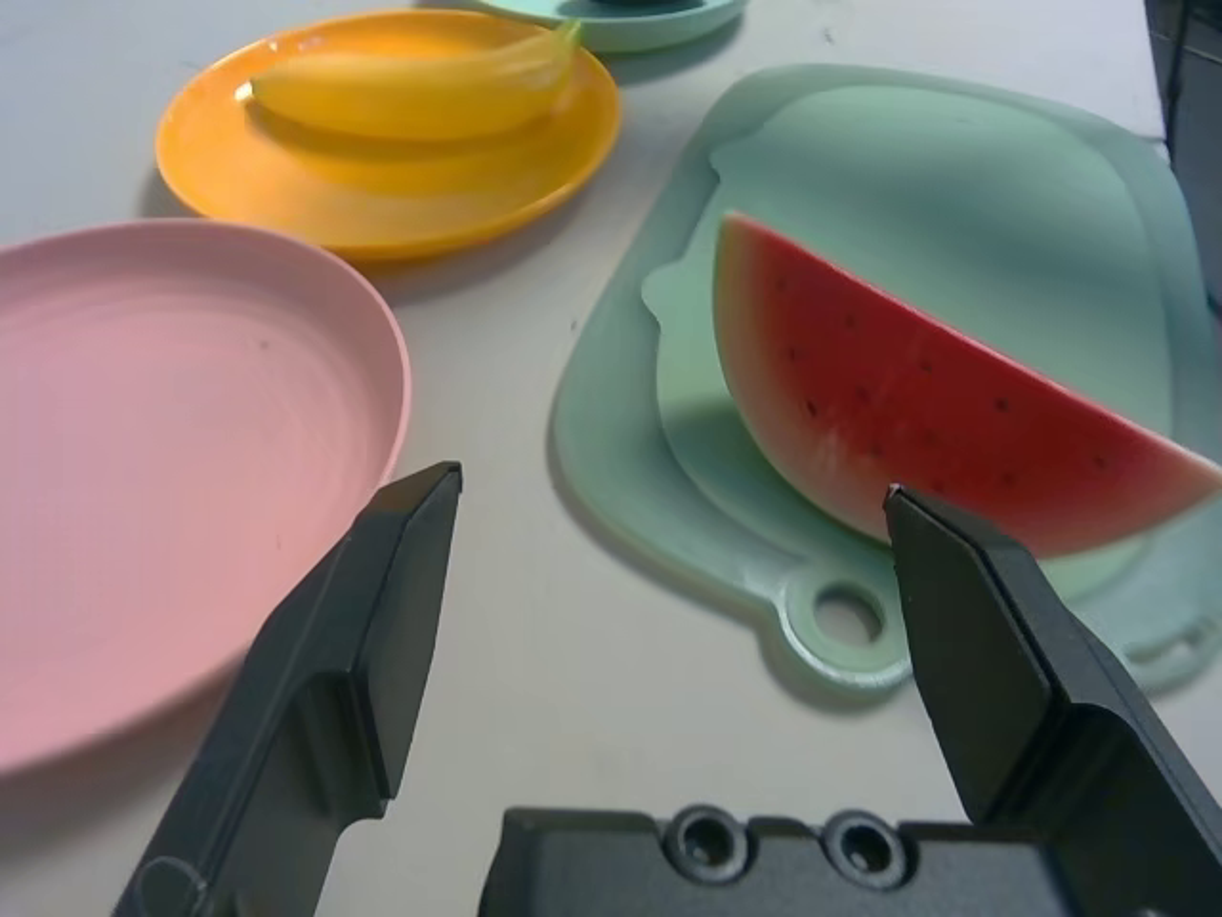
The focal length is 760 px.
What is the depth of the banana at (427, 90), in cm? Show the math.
Physical size ≈ 13.8 cm
Edge pixels: (268, 110), (569, 74)
Apparent size = sqrt((569 - 268)^2 + (110 - 74)^2) = 303 px
Distance from the camera = focal length * physical size / apparent size = 760 * 13.8 / 303 = 34.6 cm
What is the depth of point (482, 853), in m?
0.163
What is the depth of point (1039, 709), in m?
0.080
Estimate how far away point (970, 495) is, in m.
0.178
